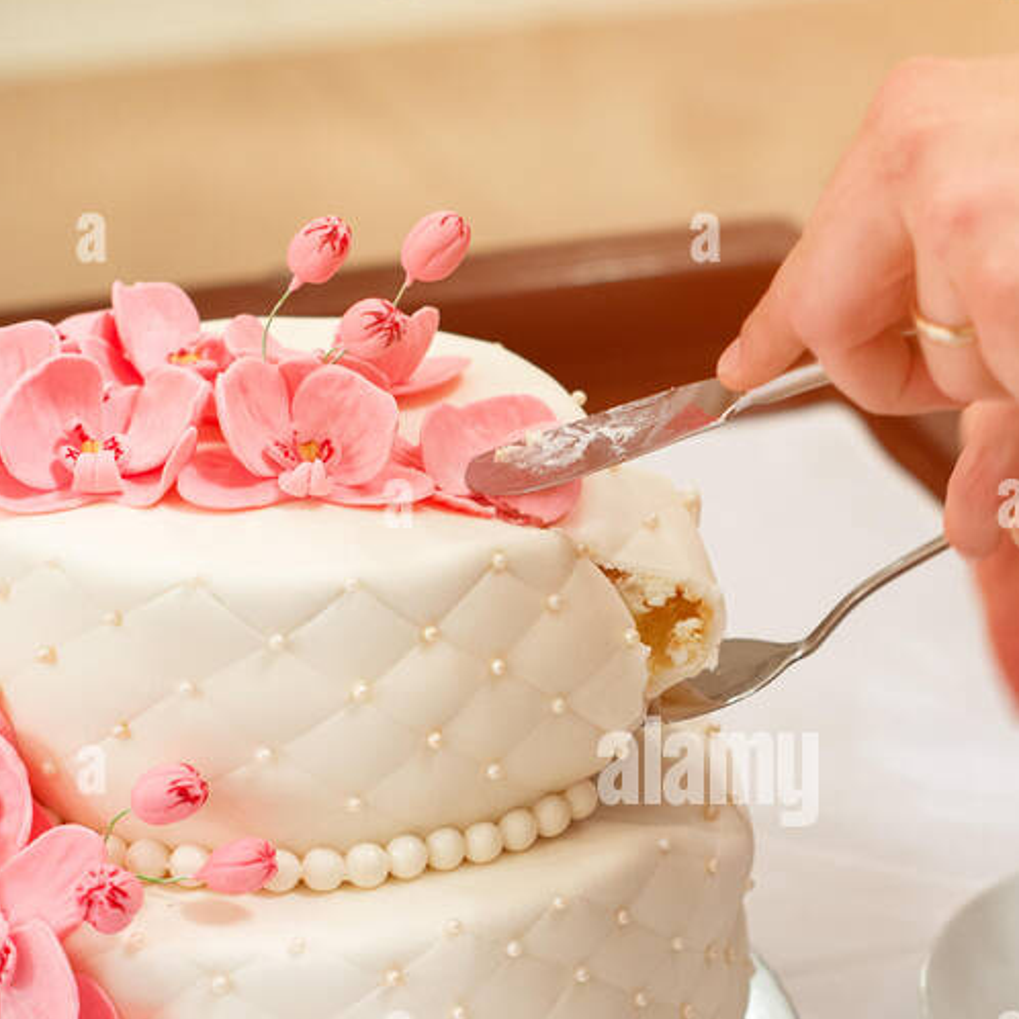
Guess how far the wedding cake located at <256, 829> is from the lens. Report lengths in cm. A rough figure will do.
The distance between the lens and the wedding cake located at <256, 829> is 96 centimetres.
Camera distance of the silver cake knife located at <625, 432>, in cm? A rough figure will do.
From the lens, the silver cake knife located at <625, 432> is about 98 centimetres away.
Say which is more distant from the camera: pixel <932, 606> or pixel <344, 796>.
Of pixel <932, 606> and pixel <344, 796>, the one with the larger depth is pixel <932, 606>.
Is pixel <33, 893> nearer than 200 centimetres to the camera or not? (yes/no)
yes
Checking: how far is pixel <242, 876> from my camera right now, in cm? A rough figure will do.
The range from the camera to pixel <242, 876> is 95 centimetres.
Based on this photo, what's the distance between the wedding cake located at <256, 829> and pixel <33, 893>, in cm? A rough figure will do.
The straight-line distance between the wedding cake located at <256, 829> and pixel <33, 893> is 6 centimetres.
